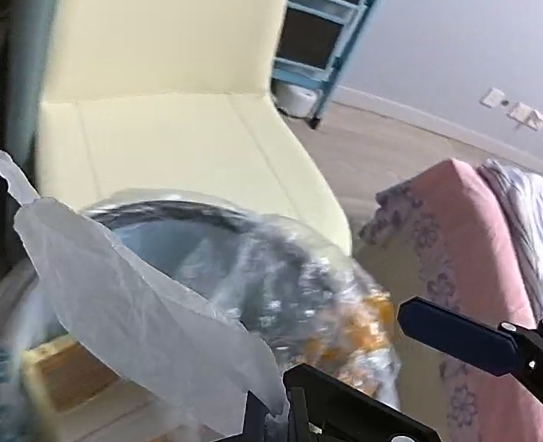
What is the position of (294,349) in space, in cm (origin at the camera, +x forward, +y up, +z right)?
(27.4, -7.8, 1.4)

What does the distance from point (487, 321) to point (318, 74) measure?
1027 millimetres

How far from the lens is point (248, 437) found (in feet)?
0.306

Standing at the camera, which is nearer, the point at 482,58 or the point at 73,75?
the point at 73,75

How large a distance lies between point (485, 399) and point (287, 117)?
116.7 centimetres

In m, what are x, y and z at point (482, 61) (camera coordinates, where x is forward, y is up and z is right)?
(1.682, 0.682, 0.853)

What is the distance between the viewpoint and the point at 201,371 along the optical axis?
0.115 m

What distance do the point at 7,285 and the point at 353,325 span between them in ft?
0.685

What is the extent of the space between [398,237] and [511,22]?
114.7 centimetres

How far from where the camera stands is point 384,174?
164.4 cm

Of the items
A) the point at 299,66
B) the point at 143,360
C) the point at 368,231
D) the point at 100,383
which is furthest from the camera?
the point at 299,66

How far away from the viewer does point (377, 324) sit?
0.934ft

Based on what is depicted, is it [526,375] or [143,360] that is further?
[526,375]

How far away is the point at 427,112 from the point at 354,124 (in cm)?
39.0

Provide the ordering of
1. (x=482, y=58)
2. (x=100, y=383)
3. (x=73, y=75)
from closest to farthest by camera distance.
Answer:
(x=100, y=383)
(x=73, y=75)
(x=482, y=58)

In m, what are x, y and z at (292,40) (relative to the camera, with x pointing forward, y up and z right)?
(1.392, 0.578, 0.066)

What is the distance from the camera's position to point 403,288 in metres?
1.031

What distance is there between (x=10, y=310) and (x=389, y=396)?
0.774 ft

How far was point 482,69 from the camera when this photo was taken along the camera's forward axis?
1.711 metres

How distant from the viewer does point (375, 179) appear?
1.604 m

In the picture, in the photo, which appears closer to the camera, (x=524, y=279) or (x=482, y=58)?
(x=524, y=279)

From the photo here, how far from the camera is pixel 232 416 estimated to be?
11.5 centimetres

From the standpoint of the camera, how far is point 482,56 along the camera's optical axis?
1.660 meters
